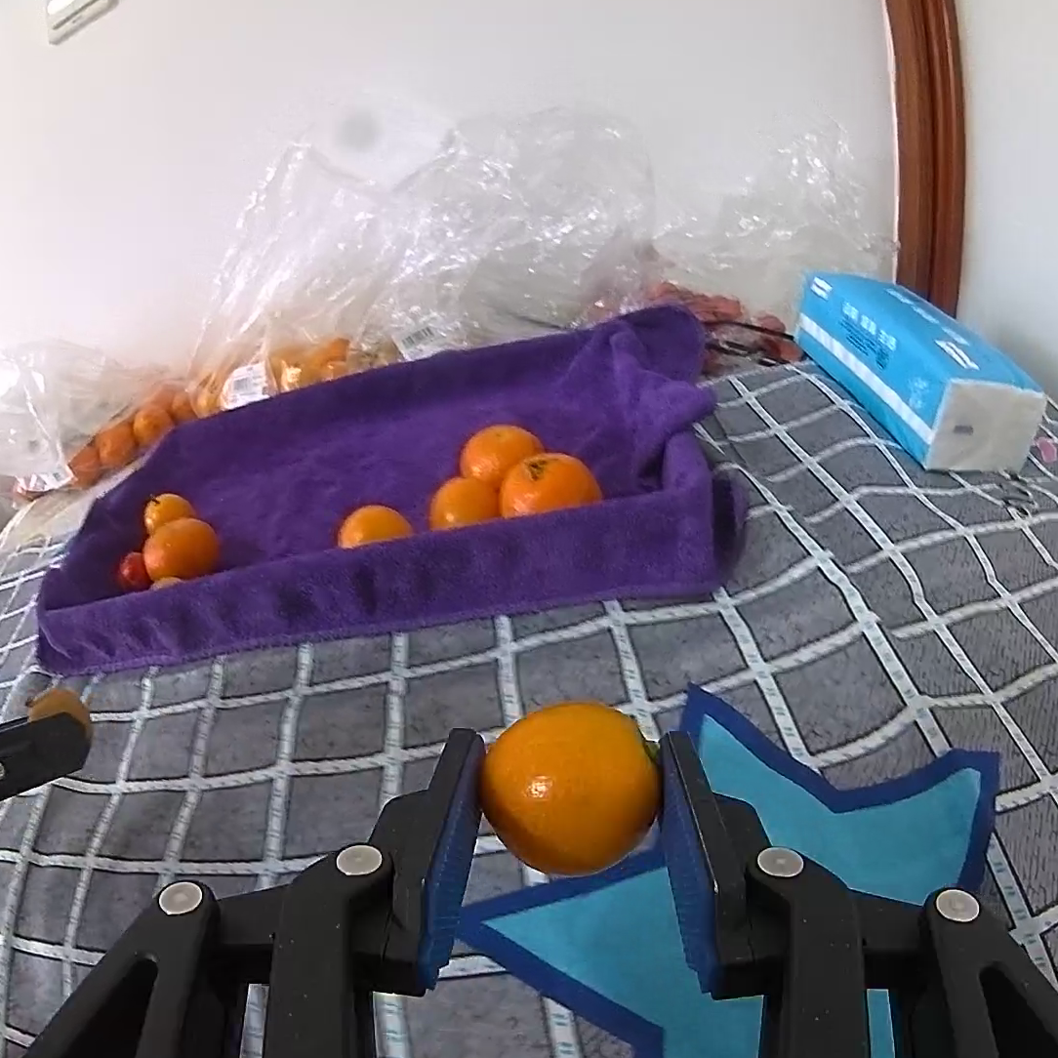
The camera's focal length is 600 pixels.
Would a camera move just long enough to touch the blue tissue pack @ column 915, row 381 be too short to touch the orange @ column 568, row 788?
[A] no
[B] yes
A
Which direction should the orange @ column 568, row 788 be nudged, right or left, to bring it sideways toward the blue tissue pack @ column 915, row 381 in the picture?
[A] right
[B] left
A
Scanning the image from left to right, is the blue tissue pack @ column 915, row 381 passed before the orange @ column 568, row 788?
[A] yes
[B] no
B
